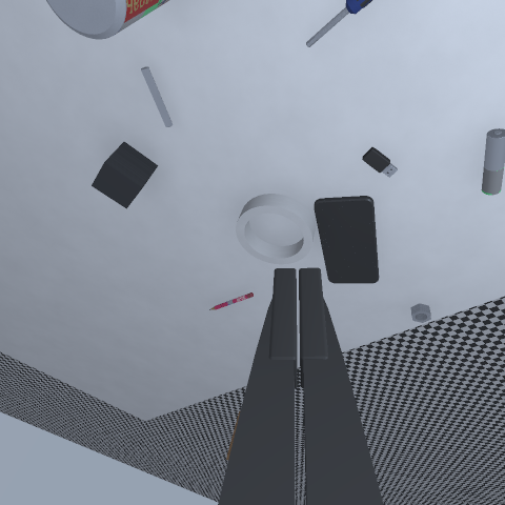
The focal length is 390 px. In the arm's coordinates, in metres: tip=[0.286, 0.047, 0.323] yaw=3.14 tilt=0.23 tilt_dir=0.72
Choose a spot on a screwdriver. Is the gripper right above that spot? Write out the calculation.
Screwdriver: at (349, 7)
Going straight down, the gripper lands at: (353, 21)
Gap right in the image ≈ -0.003 m
Gap up in the image ≈ 0.013 m
Image right, in the arm's axes = (cos(yaw), sin(yaw)) = (cos(3.14), sin(3.14)) = (-1.000, 0.002)
Image up, in the arm's axes = (-sin(yaw), cos(yaw)) = (-0.002, -1.000)
Move = gap right * image right + gap up * image up = -0.003 * (-1.000, 0.002) + 0.013 * (-0.002, -1.000) = (0.003, -0.013) m
Goal = tip + move = (0.286, 0.047) + (0.003, -0.013) = (0.289, 0.034) m
Distance to move = sqrt(0.003^2 + (-0.013)^2) = 0.013 m
Lined up (within 0.02 m)? 0.013 < 0.02, so yes
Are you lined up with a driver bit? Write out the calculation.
Driver bit: at (157, 96)
Going straight down, the gripper lands at: (353, 21)
Gap right in the image ≈ -0.194 m
Gap up in the image ≈ -0.070 m
Image right, in the arm's axes = (cos(yaw), sin(yaw)) = (cos(3.14), sin(3.14)) = (-1.000, 0.002)
Image up, in the arm's axes = (-sin(yaw), cos(yaw)) = (-0.002, -1.000)
Move = gap right * image right + gap up * image up = -0.194 * (-1.000, 0.002) + (-0.070) * (-0.002, -1.000) = (0.194, 0.070) m
Goal = tip + move = (0.286, 0.047) + (0.194, 0.070) = (0.480, 0.117) m
Distance to move = sqrt(0.194^2 + 0.070^2) = 0.206 m
Lined up (within 0.02 m)? 0.206 >= 0.02, so no
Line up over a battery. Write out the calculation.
Battery: at (495, 161)
Going straight down, the gripper lands at: (353, 21)
Gap right in the image ≈ 0.146 m
Gap up in the image ≈ -0.112 m
Image right, in the arm's axes = (cos(yaw), sin(yaw)) = (cos(3.14), sin(3.14)) = (-1.000, 0.002)
Image up, in the arm's axes = (-sin(yaw), cos(yaw)) = (-0.002, -1.000)
Move = gap right * image right + gap up * image up = 0.146 * (-1.000, 0.002) + (-0.112) * (-0.002, -1.000) = (-0.146, 0.112) m
Goal = tip + move = (0.286, 0.047) + (-0.146, 0.112) = (0.140, 0.159) m
Distance to move = sqrt((-0.146)^2 + 0.112^2) = 0.184 m
Lined up before moving (within 0.02 m)? 0.184 >= 0.02, so no
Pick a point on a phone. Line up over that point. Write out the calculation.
Phone: at (348, 239)
Going straight down, the gripper lands at: (353, 21)
Gap right in the image ≈ 0.015 m
Gap up in the image ≈ -0.241 m
Image right, in the arm's axes = (cos(yaw), sin(yaw)) = (cos(3.14), sin(3.14)) = (-1.000, 0.002)
Image up, in the arm's axes = (-sin(yaw), cos(yaw)) = (-0.002, -1.000)
Move = gap right * image right + gap up * image up = 0.015 * (-1.000, 0.002) + (-0.241) * (-0.002, -1.000) = (-0.015, 0.241) m
Goal = tip + move = (0.286, 0.047) + (-0.015, 0.241) = (0.271, 0.288) m
Distance to move = sqrt((-0.015)^2 + 0.241^2) = 0.241 m
Lined up before moving (within 0.02 m)? 0.241 >= 0.02, so no
